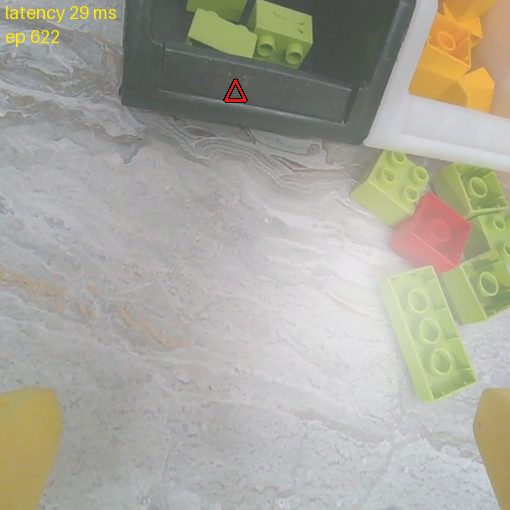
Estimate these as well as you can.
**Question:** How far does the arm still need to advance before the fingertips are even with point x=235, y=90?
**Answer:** 0.131 m

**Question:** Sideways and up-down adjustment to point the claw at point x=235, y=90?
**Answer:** 0.014 m left, 0.058 m up

